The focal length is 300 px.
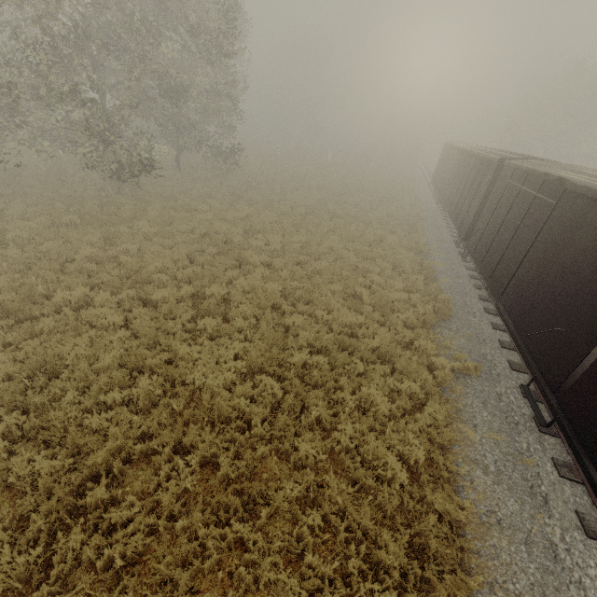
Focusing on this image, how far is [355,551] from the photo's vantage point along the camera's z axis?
4.71 meters

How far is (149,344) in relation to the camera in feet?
26.0

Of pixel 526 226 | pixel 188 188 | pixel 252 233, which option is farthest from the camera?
pixel 188 188

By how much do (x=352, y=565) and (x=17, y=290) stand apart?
10520mm

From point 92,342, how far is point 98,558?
4.87 meters

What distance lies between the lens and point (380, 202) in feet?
81.5

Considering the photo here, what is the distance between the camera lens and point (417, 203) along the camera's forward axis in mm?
26594

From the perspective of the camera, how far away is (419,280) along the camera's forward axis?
13148 mm

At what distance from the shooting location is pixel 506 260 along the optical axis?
31.0ft

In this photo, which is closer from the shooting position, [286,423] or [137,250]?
[286,423]

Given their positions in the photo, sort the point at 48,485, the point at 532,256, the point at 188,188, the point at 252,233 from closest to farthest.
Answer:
1. the point at 48,485
2. the point at 532,256
3. the point at 252,233
4. the point at 188,188

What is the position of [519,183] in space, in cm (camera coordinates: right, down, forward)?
(749, -391, 1014)

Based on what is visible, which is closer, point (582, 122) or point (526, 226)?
point (526, 226)

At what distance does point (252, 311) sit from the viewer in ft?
31.6

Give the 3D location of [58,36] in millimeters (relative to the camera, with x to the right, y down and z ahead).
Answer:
(-9191, -10012, 11422)

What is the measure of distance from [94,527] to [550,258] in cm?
1070

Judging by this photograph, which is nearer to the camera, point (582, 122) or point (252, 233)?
point (252, 233)

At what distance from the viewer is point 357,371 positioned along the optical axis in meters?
7.96

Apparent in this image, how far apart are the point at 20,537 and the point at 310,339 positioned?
666 cm

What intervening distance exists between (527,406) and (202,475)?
7626 mm

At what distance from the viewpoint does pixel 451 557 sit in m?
4.80

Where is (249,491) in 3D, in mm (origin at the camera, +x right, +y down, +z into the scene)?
(-814, 3201, 4961)
